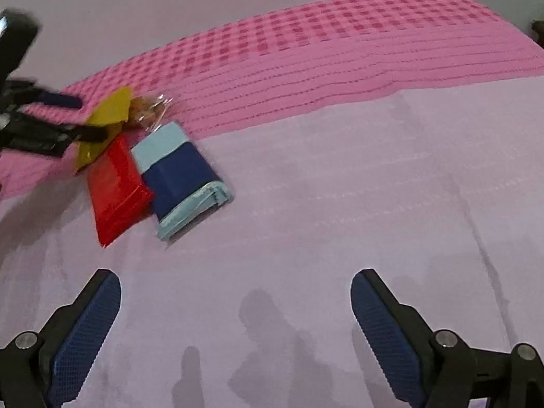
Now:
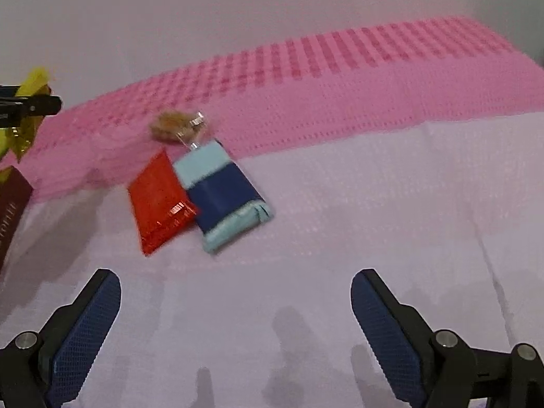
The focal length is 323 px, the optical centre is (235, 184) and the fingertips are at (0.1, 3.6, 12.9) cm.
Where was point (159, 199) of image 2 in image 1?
[116, 186]
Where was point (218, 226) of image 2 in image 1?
[174, 210]
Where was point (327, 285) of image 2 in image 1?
[294, 270]
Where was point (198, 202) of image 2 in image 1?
[154, 186]
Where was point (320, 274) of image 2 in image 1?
[285, 259]
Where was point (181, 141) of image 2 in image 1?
[141, 125]
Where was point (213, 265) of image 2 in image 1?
[170, 253]
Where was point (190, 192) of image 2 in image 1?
[146, 177]
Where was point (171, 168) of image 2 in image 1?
[129, 153]
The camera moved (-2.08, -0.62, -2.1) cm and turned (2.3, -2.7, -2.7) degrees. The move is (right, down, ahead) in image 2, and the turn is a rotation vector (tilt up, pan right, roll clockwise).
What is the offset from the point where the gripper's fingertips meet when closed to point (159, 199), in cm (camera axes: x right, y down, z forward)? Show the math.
Match in image 1: (116, 186)
Lens distortion: too large to triangulate
Depth by eye ≈ 28.3 cm
Right of the camera = (x − centre x) × depth / focal length = (159 − 235) × 28.3 / 323 = -6.7 cm
Down from the camera = (y − centre y) × depth / focal length = (199 − 184) × 28.3 / 323 = 1.3 cm
Offset = (right, down, depth) − fingertips = (-6.7, 1.3, 28.3) − (0.1, 3.6, 12.9) = (-6.8, -2.3, 15.4) cm
Would the fingertips close on that exact spot? no
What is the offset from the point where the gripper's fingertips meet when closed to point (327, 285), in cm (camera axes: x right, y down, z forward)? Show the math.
Match in image 1: (294, 270)
Lens distortion: too large to triangulate
Depth by eye ≈ 19.9 cm
Right of the camera ≈ 6.0 cm
Down from the camera ≈ 6.6 cm
Offset = (right, down, depth) − fingertips = (6.0, 6.6, 19.9) − (0.1, 3.6, 12.9) = (5.9, 3.0, 7.0) cm
Would the fingertips close on that exact spot? no
